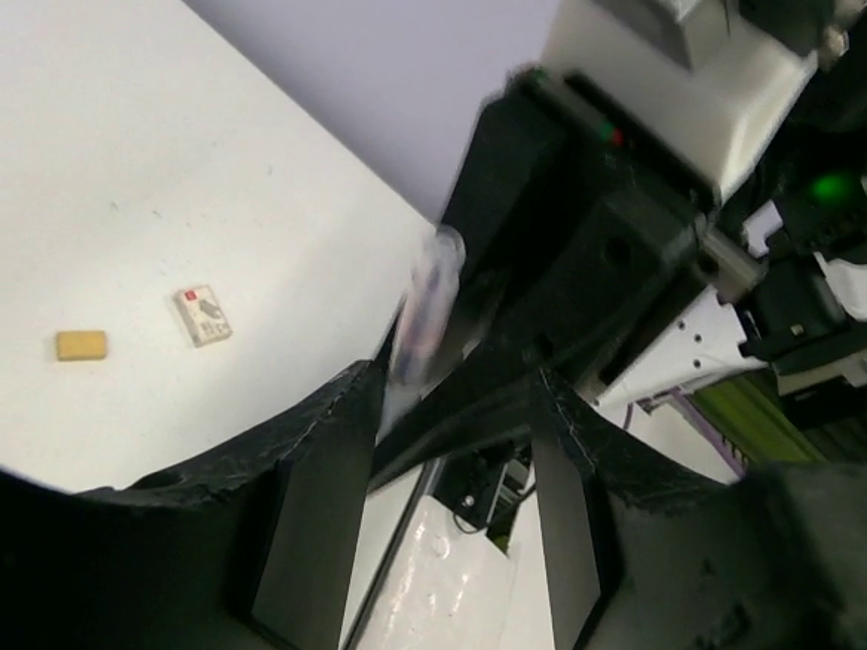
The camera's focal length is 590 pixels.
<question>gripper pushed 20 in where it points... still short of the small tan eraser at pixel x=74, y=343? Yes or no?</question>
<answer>No</answer>
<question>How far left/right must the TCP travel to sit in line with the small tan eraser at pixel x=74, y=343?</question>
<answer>12.6 in left</answer>
